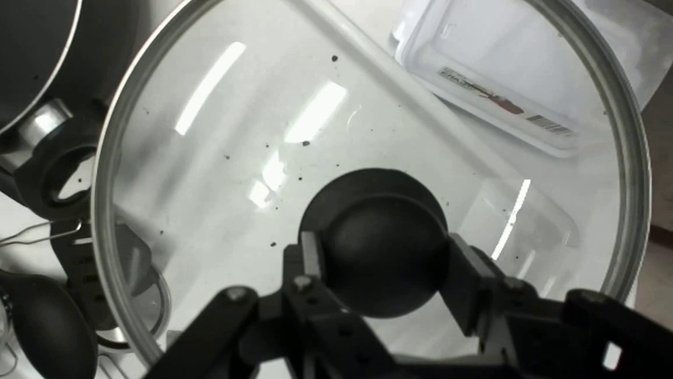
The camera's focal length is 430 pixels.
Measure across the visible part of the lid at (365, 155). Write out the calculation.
Real span ≈ 24.1 cm
Edges: (92, 193), (639, 117)
Span in the image = √((639 − 92)² + (193 − 117)²) = 552 px
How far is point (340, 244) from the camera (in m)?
0.15
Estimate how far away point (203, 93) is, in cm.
36.4
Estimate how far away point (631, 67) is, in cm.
29.8
